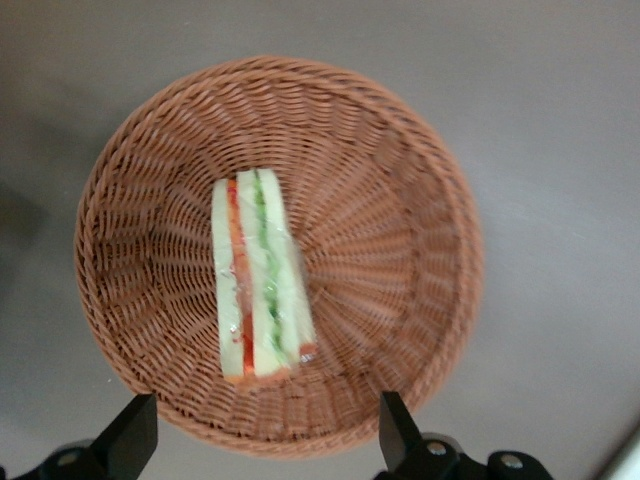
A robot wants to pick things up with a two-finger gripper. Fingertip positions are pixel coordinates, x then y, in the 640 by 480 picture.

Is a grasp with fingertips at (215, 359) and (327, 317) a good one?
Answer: Yes

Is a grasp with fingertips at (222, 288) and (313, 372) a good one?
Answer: No

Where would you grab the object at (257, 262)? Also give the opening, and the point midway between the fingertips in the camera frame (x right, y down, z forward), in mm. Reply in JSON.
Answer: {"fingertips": [[199, 335], [327, 302]], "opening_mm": 82, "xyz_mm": [-36, 45, 235]}

